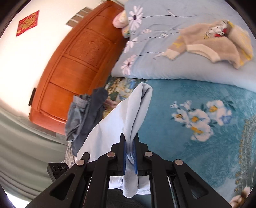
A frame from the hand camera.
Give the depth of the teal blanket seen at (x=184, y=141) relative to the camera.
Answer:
27.8 cm.
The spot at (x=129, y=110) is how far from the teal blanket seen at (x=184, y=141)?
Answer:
27.3 cm.
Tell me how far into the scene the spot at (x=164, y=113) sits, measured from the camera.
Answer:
37.7 cm.
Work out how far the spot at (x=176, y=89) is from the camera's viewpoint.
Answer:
36.3 cm.
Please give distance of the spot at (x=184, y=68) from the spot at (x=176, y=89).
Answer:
9.8 cm.
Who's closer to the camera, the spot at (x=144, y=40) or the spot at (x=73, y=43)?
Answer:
The spot at (x=144, y=40).
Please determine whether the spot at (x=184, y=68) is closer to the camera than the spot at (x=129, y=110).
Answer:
No.
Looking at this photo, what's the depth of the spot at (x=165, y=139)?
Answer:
33.6 cm.
